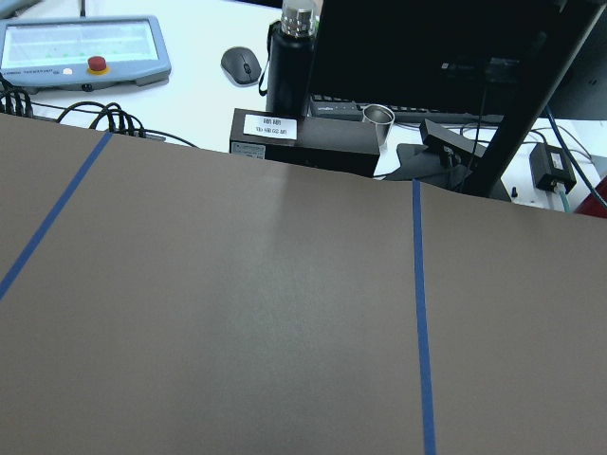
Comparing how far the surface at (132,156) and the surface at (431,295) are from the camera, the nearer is the surface at (431,295).
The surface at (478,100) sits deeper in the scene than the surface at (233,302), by 194 mm.
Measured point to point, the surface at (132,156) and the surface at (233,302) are 234 mm apart.
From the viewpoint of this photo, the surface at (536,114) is 550 mm away.
